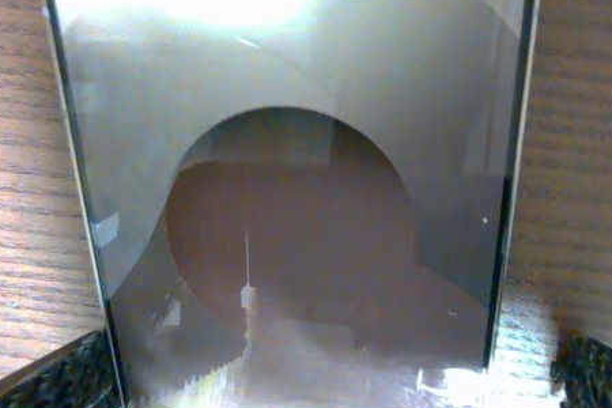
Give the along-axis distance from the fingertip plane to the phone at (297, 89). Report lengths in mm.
5 millimetres.
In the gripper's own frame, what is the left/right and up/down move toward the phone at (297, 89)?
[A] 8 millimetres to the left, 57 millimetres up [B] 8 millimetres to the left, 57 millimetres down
A
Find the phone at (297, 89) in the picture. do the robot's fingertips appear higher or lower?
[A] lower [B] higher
A
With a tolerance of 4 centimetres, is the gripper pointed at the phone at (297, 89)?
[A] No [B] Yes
A
